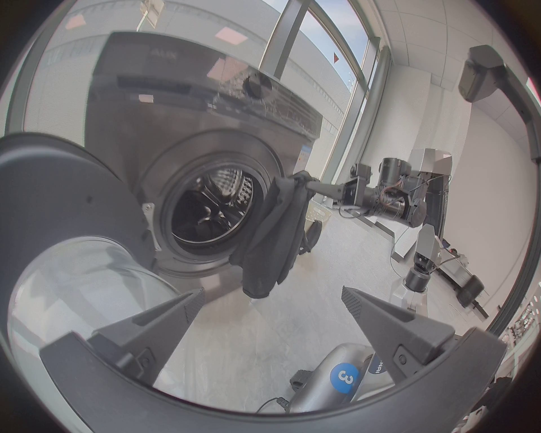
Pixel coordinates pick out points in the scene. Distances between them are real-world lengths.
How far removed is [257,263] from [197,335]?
47.8 centimetres

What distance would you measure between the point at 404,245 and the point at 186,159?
218.7cm

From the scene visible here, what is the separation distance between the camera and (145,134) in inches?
6.57

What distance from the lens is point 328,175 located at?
2.021 metres

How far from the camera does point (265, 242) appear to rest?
27.2 cm

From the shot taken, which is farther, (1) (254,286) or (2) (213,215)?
(2) (213,215)

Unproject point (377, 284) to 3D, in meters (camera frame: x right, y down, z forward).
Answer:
(0.896, 0.564, 0.981)

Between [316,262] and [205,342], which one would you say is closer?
[205,342]

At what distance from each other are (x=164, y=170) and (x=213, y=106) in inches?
5.72

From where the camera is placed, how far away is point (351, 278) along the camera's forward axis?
38.67 inches

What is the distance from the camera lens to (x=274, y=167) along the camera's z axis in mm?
414

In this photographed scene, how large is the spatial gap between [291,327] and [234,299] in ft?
0.976

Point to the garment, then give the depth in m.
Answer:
(275, 231), 0.267 m

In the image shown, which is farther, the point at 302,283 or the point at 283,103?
the point at 302,283

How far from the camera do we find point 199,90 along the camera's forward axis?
6.97 inches

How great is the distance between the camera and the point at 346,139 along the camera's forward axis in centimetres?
175.3

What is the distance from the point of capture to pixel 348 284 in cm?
91.3

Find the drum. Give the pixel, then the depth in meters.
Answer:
(212, 206), 0.692 meters

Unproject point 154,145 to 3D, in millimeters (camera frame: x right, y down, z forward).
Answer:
(-190, -118, 187)
